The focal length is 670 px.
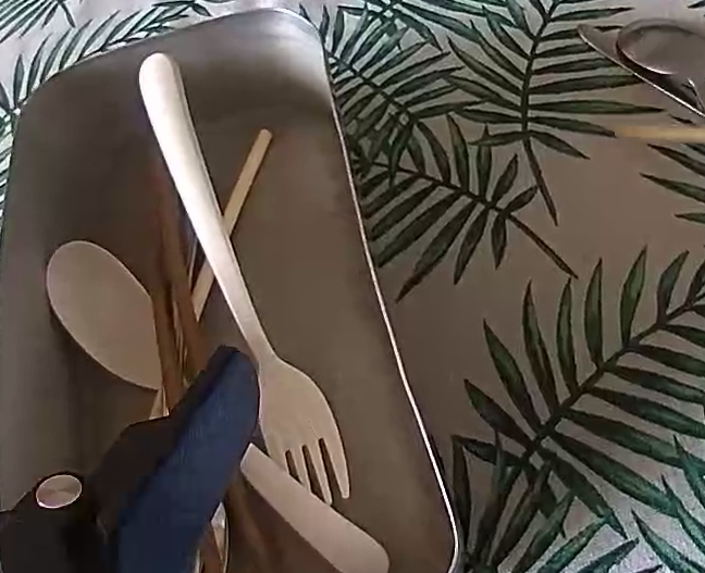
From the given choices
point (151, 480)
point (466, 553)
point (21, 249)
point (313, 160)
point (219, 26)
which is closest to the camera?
point (151, 480)

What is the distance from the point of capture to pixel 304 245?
0.24 m

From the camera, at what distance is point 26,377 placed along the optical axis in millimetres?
196

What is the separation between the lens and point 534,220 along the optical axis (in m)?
0.23

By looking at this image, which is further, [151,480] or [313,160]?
[313,160]

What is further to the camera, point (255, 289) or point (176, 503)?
point (255, 289)

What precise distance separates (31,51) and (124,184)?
0.14 metres

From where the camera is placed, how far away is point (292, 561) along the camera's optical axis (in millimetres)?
196

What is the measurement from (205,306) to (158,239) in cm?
3.8

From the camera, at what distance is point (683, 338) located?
0.20 metres

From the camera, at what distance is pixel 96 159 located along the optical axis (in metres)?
0.27

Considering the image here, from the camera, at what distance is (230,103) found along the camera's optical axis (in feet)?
0.87

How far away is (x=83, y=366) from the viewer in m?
0.23

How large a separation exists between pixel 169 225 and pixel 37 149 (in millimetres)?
60

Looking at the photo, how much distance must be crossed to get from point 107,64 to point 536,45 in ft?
0.60

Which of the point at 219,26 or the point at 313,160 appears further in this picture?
the point at 313,160

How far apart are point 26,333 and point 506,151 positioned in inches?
7.42

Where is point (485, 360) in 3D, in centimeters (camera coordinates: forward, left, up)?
(21.6, -4.3, -2.5)

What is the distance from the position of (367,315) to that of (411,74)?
0.370 ft

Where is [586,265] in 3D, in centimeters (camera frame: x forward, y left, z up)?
(22.4, -8.1, 0.6)

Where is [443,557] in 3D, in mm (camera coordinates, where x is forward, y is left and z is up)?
(190, -24, -83)

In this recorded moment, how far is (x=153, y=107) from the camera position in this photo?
0.20 m

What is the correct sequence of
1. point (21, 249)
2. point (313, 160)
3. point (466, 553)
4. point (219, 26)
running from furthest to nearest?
point (313, 160) → point (219, 26) → point (21, 249) → point (466, 553)
